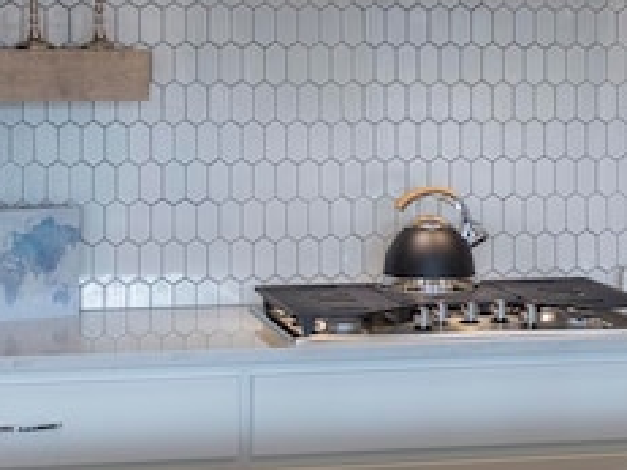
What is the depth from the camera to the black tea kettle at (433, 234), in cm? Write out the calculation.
Edge pixels: (390, 239), (489, 239)
Physical span across the line of sight ≈ 20.5 cm
Span in the image = 489 − 390 = 99 px
Focal length ≈ 2090 px
Depth = focal length × physical span ÷ span in the image = 2090 × 20.5 ÷ 99 = 432.8 cm
